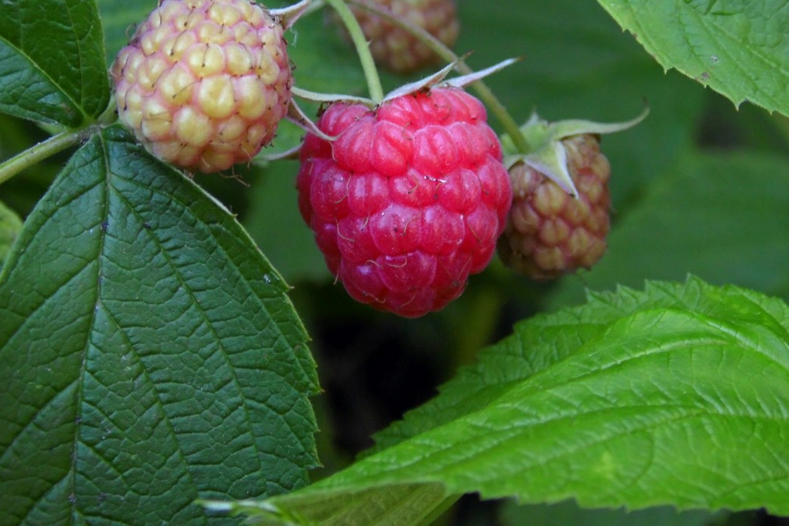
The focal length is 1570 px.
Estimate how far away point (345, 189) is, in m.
0.14
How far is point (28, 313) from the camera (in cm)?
13.5
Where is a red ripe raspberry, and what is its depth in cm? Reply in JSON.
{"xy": [404, 197], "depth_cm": 13.9}
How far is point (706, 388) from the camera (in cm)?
13.3
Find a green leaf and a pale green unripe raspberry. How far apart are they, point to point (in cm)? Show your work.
Green leaf: pixel (125, 359), depth: about 13.7 cm
Pale green unripe raspberry: pixel (204, 80), depth: about 13.0 cm
Offset across the image: about 2.5 cm
Depth offset = 13.7 - 13.0 = 0.7 cm
Total distance = sqrt(offset across the image^2 + depth offset^2) = sqrt(2.5^2 + 0.7^2) = 2.6 cm
